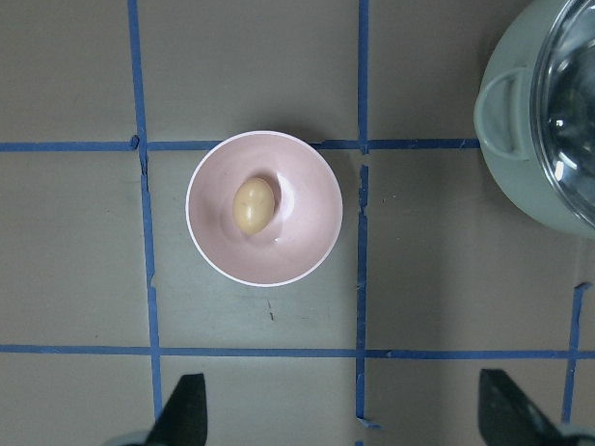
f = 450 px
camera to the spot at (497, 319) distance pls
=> 49.6 cm
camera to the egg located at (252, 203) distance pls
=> 44.6 cm
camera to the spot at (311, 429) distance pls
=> 53.0 cm
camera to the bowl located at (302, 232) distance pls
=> 47.0 cm
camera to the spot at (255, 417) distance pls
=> 53.1 cm
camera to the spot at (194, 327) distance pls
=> 51.7 cm
